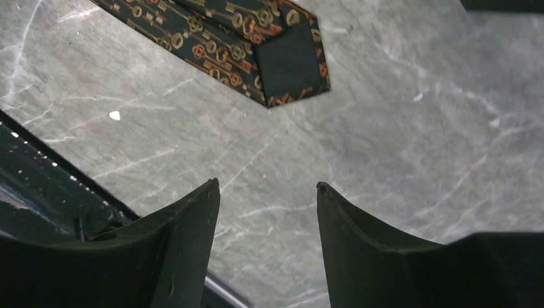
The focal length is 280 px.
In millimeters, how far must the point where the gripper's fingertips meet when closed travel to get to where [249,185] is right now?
126

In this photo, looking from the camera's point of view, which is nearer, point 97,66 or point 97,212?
point 97,66

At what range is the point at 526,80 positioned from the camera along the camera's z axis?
0.226 m

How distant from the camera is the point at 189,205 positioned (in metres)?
0.105

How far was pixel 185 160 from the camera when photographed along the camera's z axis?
0.863ft

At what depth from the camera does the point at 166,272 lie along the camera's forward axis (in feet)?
0.262

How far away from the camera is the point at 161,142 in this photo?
256mm

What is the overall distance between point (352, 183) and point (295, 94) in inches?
4.08

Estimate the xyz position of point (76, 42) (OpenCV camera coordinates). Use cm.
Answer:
(-16.2, -8.9, 22.3)

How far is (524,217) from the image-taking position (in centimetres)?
28.0

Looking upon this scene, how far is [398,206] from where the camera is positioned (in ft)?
0.911

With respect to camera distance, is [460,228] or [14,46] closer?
[14,46]

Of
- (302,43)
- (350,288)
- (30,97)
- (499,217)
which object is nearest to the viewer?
(350,288)

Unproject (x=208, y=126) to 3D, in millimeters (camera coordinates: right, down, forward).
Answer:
(-62, -24, 249)

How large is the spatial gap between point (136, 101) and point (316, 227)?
0.692 ft

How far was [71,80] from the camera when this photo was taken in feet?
0.772

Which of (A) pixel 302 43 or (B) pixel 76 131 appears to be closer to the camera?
(A) pixel 302 43

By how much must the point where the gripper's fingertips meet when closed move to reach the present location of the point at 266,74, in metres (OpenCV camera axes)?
(-0.003, -0.082, 0.076)

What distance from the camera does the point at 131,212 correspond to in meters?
0.289

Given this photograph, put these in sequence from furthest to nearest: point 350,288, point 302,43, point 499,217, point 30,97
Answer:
point 499,217 → point 30,97 → point 302,43 → point 350,288

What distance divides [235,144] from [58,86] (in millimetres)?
160

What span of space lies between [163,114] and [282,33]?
124 mm

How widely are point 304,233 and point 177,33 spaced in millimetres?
222

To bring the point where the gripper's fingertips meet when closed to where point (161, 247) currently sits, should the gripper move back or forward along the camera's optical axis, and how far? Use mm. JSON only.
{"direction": "back", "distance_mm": 72}

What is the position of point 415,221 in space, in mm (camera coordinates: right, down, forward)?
(142, 71, 285)

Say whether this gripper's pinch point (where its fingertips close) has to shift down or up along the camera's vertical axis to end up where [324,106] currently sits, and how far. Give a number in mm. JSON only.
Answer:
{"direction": "up", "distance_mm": 58}

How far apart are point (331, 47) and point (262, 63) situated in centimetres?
5.6
